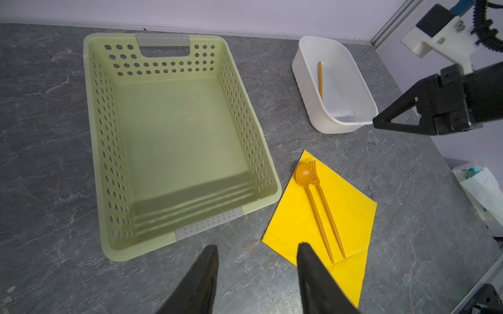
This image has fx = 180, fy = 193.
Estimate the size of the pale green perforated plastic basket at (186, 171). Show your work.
Physical size ≈ 29.5 cm
Opposite edges: (173, 34), (192, 234)
Apparent size = sqrt((192 - 173)^2 + (234 - 34)^2) = 201 px
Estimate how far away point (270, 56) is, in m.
0.479
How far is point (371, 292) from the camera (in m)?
0.324
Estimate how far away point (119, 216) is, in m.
0.214
